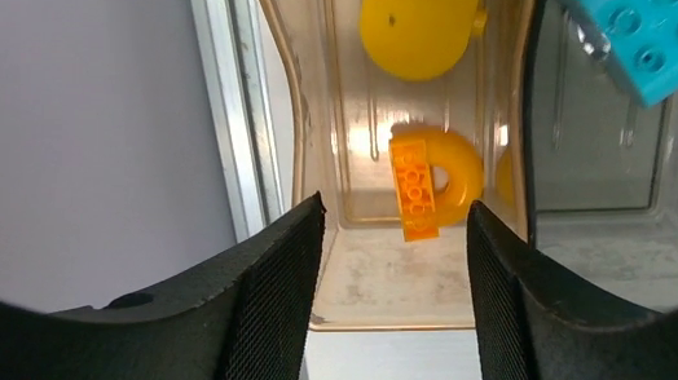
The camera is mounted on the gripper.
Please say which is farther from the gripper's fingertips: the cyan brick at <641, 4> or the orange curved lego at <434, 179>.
the cyan brick
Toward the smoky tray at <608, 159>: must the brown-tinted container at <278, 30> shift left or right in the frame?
right
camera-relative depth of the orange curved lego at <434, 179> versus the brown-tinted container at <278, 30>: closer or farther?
farther
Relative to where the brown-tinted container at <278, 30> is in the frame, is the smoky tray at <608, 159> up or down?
down
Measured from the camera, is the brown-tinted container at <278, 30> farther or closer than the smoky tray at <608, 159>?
closer
